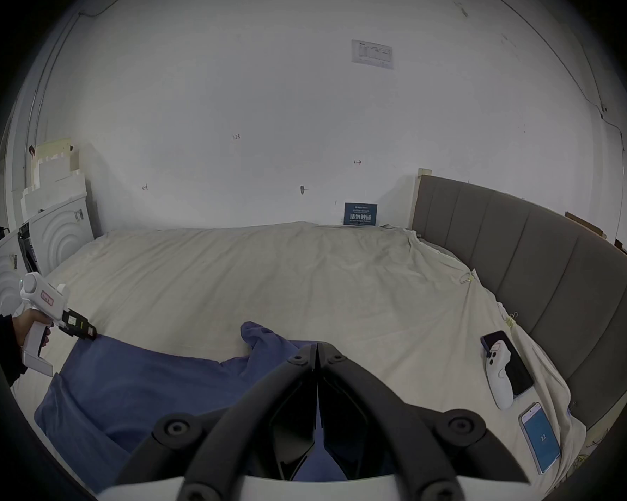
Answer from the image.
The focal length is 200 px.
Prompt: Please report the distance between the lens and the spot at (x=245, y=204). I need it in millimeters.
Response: Looks like 1000 mm.

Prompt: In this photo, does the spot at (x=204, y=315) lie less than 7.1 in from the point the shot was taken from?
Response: No.

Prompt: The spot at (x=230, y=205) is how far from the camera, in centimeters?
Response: Approximately 99.7 cm.

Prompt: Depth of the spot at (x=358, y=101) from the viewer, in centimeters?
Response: Close to 80.1 cm.

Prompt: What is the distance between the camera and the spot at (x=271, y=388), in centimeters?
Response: Depth: 6.2 cm.

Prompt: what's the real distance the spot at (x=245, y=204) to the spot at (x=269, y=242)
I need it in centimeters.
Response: They're about 35.9 cm apart.

